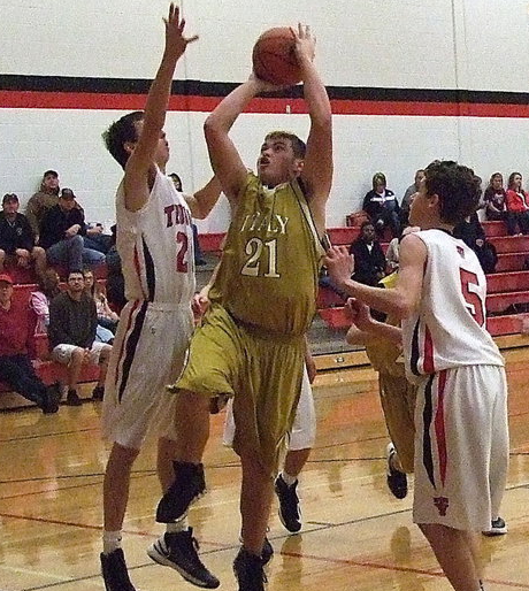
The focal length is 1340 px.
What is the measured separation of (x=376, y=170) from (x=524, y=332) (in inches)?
571

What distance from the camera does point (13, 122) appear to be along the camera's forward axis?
615 inches

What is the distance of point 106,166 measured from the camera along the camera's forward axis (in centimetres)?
1633

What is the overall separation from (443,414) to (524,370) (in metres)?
10.2

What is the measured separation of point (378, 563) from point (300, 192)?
1.90 meters

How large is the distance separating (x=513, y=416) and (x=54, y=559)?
208 inches

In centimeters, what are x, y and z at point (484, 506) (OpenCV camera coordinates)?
(71, 68, 430)

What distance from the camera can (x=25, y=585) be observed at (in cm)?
578

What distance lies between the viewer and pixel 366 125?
18.8 metres

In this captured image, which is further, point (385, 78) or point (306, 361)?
point (385, 78)

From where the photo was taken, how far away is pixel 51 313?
13394mm

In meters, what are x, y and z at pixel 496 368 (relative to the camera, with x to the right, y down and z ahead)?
(0.77, 0.24, 4.45)

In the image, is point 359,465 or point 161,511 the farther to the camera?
point 359,465

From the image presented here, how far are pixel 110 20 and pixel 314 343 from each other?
466 centimetres

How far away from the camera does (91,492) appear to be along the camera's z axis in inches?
320

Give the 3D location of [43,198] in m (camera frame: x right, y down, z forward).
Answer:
(-2.53, -1.11, 15.38)

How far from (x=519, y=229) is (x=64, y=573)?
14464 mm

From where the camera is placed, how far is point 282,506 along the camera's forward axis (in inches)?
260

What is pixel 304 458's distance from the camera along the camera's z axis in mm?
6602

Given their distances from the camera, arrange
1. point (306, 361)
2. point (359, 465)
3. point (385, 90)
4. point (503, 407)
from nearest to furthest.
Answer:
point (503, 407) < point (306, 361) < point (359, 465) < point (385, 90)

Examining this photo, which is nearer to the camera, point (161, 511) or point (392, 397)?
point (161, 511)

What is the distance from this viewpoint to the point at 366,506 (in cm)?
726

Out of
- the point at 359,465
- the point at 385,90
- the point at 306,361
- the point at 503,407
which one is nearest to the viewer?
the point at 503,407
